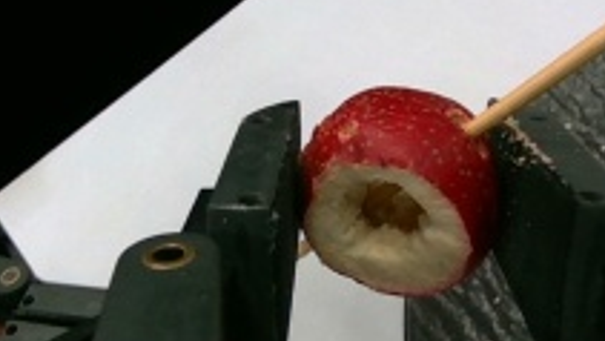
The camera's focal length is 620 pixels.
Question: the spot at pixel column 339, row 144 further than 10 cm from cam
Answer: No

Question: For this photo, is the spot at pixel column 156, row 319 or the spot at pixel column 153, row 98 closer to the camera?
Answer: the spot at pixel column 156, row 319

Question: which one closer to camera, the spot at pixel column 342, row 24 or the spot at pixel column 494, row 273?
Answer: It's the spot at pixel column 494, row 273.

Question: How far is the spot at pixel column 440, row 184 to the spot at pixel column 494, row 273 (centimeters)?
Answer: It's about 13.7 cm.

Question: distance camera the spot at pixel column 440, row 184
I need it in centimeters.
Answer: I'd estimate 8.4 cm.

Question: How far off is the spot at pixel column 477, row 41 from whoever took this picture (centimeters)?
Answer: Around 31.6 cm.

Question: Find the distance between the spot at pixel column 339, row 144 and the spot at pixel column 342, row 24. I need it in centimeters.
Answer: Around 32.5 cm.

